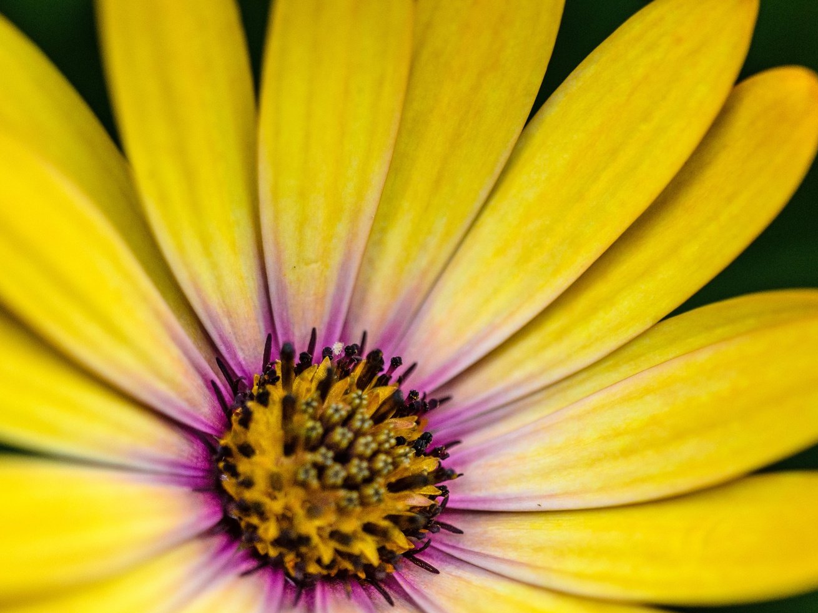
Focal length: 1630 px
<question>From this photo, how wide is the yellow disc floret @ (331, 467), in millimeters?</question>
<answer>12mm</answer>
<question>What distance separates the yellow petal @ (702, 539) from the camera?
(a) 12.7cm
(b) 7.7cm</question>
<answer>(b) 7.7cm</answer>
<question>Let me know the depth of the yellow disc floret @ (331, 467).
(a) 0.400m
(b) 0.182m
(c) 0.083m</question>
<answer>(c) 0.083m</answer>
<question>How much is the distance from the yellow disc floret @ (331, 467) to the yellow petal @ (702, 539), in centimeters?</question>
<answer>1.9cm</answer>
